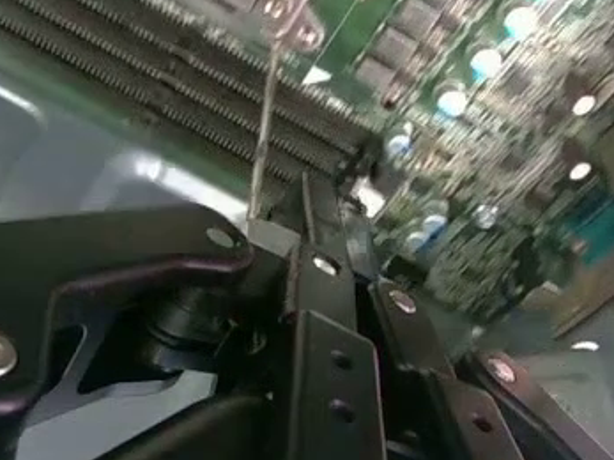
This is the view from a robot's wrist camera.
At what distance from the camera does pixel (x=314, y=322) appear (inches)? 3.8 inches
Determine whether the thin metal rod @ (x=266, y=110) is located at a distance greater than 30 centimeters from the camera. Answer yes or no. No
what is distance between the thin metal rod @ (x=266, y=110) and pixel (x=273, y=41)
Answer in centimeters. 2.3 centimeters
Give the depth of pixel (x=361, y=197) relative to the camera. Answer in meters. 0.219 meters
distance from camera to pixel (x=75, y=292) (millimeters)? 84 millimeters
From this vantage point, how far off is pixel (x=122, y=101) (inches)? 8.9 inches
